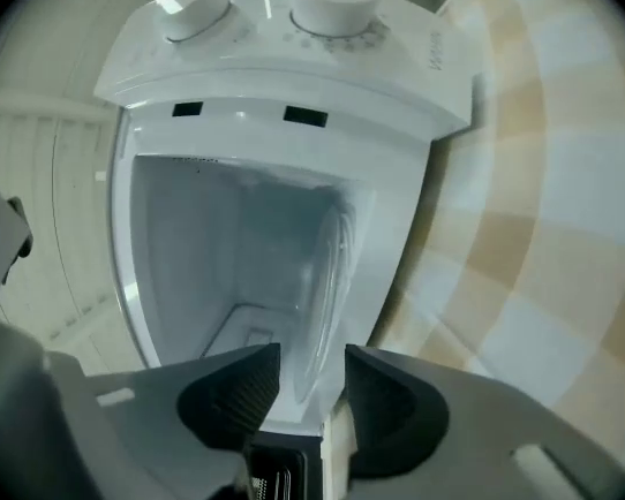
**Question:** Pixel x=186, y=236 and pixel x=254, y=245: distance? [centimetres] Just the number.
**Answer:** 16.2

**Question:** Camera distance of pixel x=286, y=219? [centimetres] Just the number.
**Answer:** 35.5

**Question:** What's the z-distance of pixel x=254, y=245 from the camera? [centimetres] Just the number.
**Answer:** 36.5

